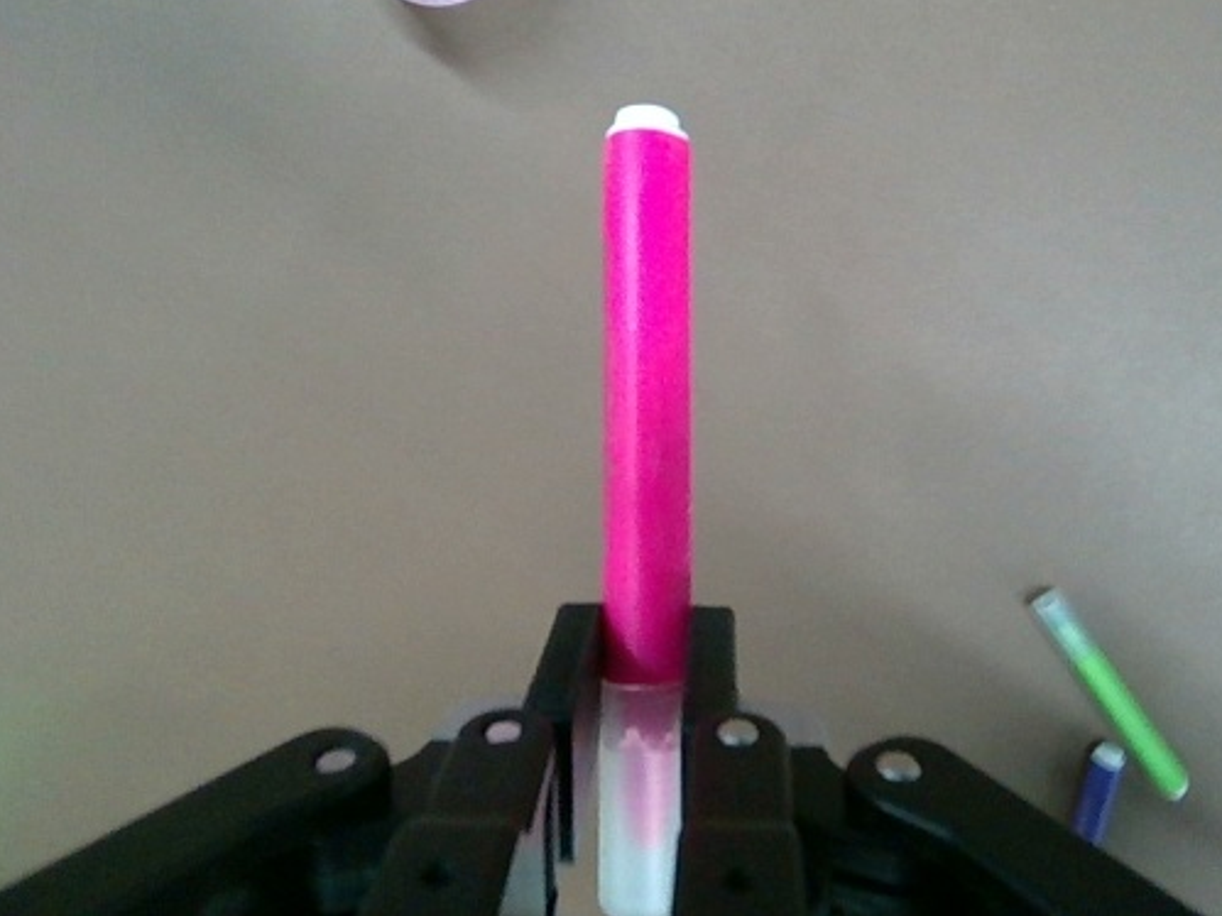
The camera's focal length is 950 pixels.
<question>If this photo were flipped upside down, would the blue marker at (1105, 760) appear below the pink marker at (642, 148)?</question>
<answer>no</answer>
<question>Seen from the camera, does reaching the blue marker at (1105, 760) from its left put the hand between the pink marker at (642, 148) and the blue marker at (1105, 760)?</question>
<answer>yes</answer>
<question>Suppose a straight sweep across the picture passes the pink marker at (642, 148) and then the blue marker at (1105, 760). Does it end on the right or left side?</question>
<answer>right</answer>
